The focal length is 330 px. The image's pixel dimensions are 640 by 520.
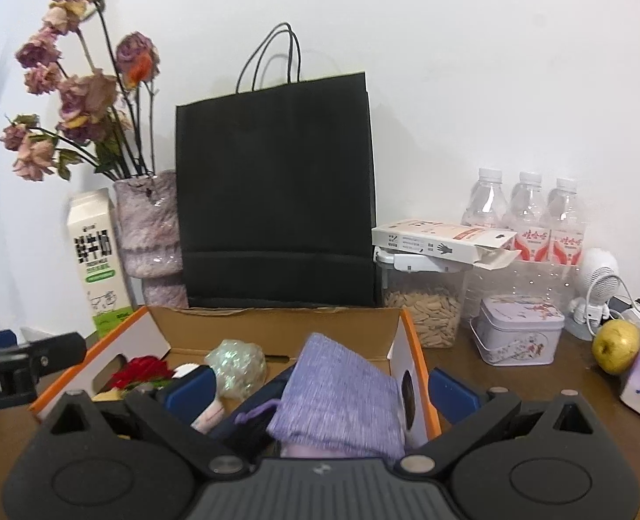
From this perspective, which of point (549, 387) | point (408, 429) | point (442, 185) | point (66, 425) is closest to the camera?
point (66, 425)

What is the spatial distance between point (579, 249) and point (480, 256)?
0.666ft

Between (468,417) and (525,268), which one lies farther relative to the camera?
(525,268)

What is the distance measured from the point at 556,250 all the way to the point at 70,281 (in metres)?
0.990

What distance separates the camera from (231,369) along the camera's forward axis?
0.964ft

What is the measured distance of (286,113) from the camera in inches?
13.06

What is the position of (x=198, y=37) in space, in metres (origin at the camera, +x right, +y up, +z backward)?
(-0.197, 0.373, -0.420)

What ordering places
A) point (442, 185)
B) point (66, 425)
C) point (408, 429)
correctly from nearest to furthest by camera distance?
1. point (66, 425)
2. point (408, 429)
3. point (442, 185)

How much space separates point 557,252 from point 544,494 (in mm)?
431

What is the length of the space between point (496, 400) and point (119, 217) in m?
0.482

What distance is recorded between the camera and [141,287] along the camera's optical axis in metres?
0.449

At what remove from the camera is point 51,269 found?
0.653 meters

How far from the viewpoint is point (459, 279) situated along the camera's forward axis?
1.141 ft

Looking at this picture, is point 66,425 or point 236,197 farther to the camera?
point 236,197

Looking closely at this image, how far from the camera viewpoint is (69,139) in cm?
30.3

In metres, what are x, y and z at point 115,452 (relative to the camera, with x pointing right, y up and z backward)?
(-0.042, -0.038, -0.048)

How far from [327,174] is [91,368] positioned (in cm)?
31.9

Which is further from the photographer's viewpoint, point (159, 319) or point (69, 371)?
point (159, 319)

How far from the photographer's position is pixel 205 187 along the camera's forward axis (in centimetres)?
37.9

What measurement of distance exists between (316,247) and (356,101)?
0.165 meters

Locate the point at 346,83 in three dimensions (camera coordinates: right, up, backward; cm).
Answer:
(2.6, 18.2, -29.8)

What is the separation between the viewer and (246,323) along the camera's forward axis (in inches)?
14.44

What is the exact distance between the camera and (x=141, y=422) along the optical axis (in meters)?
0.065
